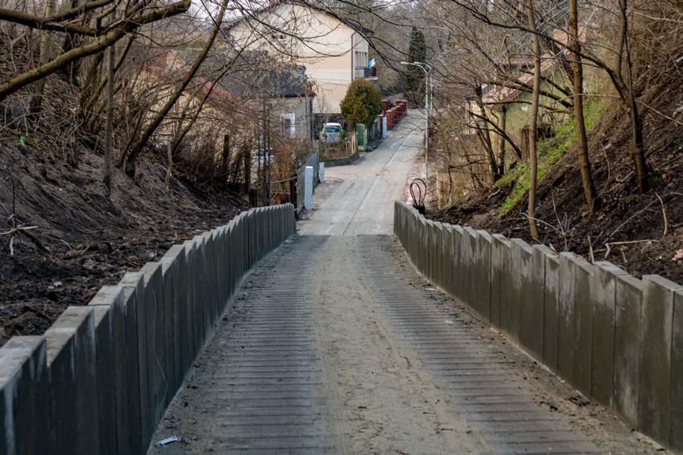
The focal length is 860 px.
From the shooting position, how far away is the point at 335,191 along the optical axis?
55.5 metres

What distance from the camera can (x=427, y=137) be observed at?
116 ft

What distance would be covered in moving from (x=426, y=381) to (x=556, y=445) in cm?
205

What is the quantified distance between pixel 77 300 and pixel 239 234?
25.9ft

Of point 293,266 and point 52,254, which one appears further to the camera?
point 293,266

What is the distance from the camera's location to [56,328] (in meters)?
4.13

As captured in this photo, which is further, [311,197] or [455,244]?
[311,197]

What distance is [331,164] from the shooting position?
6825 cm

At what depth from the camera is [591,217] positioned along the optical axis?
499 inches

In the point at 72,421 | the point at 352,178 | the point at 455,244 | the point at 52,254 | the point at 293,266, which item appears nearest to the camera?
the point at 72,421

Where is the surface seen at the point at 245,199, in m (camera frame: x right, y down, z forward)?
(-4.08, -1.18, 36.56)

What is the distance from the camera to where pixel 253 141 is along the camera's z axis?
3319cm

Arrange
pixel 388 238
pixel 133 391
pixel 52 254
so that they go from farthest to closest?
pixel 388 238, pixel 52 254, pixel 133 391

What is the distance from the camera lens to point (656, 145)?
12961 mm

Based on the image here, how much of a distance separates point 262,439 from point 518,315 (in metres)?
4.18

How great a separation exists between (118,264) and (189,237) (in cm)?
448

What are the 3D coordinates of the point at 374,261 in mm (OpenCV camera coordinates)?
(823, 853, 21328)

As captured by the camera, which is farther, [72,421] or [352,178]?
[352,178]

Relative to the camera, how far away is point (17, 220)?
10.8 meters

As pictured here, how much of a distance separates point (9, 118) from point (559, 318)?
11.2m

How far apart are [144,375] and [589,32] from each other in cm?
1235

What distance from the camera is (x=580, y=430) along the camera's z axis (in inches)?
258

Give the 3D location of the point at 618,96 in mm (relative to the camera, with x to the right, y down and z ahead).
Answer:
(4404, -2090, 13695)
